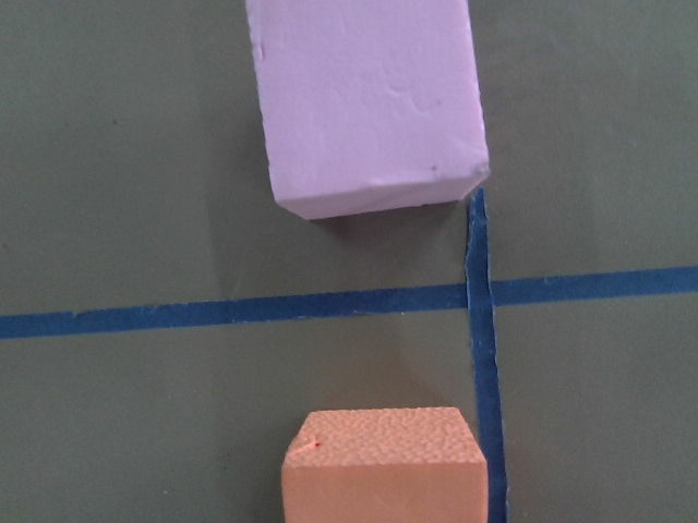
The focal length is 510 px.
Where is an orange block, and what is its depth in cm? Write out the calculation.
Pixel: (382, 470)
Opposite edges: (283, 464), (486, 464)
Apparent size = 486 − 283 = 203 px
Physical size ≈ 5.6 cm
Depth = focal length × physical size / apparent size = 510 × 5.6 / 203 = 14.1 cm
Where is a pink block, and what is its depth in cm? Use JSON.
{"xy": [365, 102], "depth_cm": 14.3}
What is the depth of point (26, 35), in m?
0.21
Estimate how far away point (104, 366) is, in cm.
20.9
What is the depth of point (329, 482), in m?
0.14
